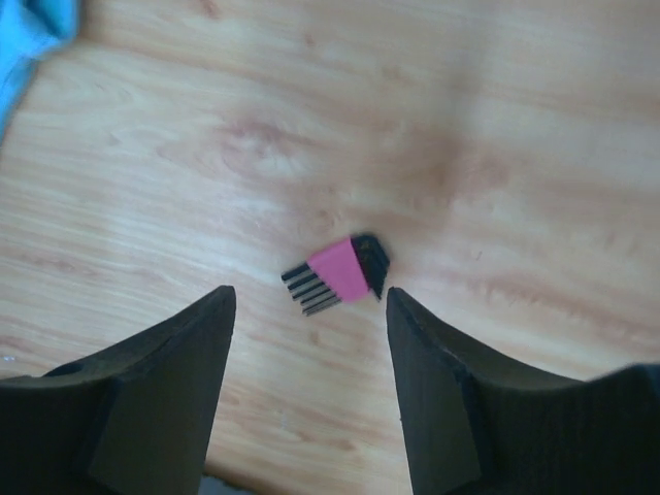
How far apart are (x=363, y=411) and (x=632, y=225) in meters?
0.19

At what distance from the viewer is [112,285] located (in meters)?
0.27

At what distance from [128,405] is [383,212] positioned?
170 mm

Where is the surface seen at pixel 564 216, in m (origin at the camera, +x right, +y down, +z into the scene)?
(0.123, -0.015, 0.205)

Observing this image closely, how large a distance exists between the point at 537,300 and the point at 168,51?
0.24 meters

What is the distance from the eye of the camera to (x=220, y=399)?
278 mm

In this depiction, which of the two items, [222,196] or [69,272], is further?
[69,272]

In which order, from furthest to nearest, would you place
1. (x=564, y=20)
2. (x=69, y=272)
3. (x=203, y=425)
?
(x=69, y=272) → (x=564, y=20) → (x=203, y=425)

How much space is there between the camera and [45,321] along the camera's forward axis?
0.932 feet

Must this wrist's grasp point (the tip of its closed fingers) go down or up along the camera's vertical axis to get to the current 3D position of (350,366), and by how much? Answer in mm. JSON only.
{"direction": "down", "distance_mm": 57}

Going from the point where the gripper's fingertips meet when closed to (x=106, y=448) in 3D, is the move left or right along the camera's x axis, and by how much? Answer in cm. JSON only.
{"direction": "left", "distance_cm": 2.9}

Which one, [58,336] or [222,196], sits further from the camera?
[58,336]

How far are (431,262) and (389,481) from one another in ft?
0.53

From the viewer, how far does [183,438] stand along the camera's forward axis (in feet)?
0.32

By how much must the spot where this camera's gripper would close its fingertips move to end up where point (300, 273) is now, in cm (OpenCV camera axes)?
(-0.9, -0.2, 9.0)

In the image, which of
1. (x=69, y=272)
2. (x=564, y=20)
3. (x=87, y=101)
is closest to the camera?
(x=564, y=20)

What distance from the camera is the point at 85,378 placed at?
6.5cm

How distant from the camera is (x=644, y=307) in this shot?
0.21 meters

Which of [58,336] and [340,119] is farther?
[58,336]

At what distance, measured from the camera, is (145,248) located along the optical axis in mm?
252

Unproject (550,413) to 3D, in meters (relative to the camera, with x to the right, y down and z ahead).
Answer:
(0.026, 0.020, 0.046)

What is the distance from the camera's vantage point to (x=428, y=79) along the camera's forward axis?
19.8 centimetres

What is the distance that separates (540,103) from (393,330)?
13.9cm

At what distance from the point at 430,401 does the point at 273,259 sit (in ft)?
0.53

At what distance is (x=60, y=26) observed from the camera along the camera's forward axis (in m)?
0.20

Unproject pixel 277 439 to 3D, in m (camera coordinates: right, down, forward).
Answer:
(-0.034, 0.137, 0.280)

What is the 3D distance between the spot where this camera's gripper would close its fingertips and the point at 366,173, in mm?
93
